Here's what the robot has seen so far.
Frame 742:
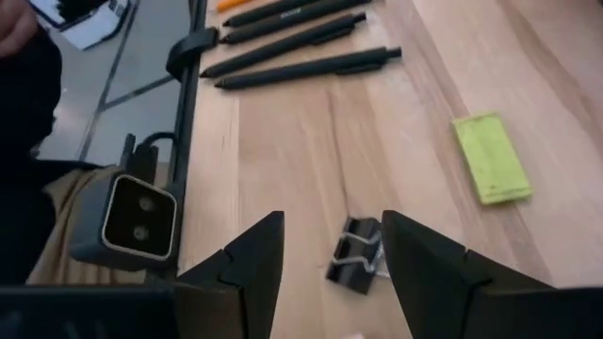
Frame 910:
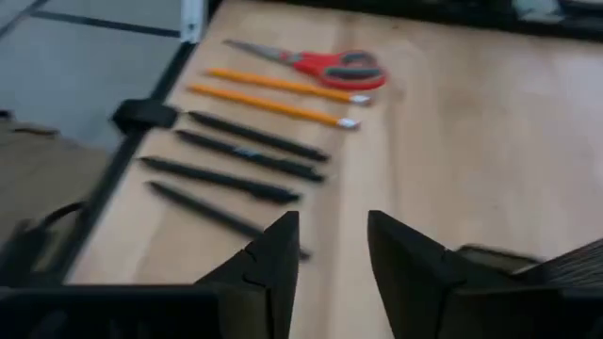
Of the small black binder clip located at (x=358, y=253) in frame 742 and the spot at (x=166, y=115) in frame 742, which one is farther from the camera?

Farther: the spot at (x=166, y=115) in frame 742

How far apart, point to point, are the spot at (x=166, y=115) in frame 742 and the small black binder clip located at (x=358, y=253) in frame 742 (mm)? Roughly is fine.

Best guess: 1750 mm.

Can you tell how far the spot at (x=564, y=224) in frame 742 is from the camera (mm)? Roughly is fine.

119 mm, roughly.

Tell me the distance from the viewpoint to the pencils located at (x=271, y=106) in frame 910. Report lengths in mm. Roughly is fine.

297 mm.

